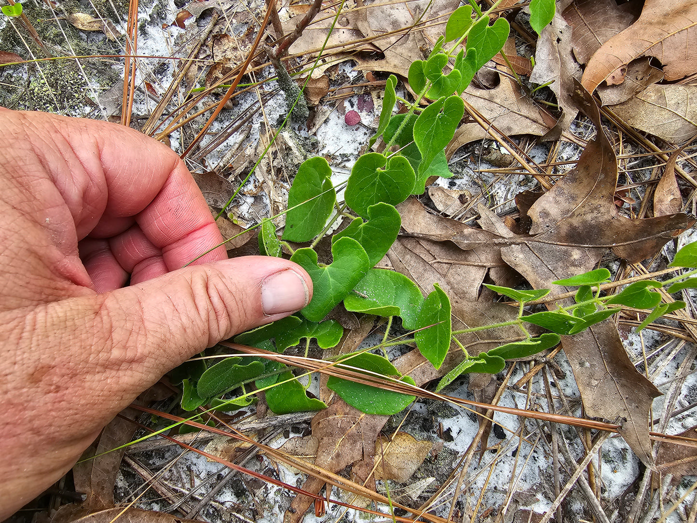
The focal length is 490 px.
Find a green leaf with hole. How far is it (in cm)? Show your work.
Location: (438, 329)
Opposite edges: (433, 365), (436, 283)
Size in pixels = sqrt((436 - 433)^2 + (365 - 283)^2) = 82 px
Real size: about 2.6 cm
Distance from the camera = focal length * real size / size in pixels = 490 * 2.6 / 82 = 15.5 cm
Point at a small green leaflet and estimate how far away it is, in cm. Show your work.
Location: (369, 392)
Opposite edges: (330, 376), (409, 403)
Size in pixels = sqrt((409 - 330)^2 + (403 - 376)^2) = 83 px
Real size: about 2.8 cm
Distance from the camera = focal length * real size / size in pixels = 490 * 2.8 / 83 = 16.5 cm
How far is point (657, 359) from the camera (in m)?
0.18
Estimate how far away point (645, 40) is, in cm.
19.3
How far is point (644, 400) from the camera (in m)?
0.16
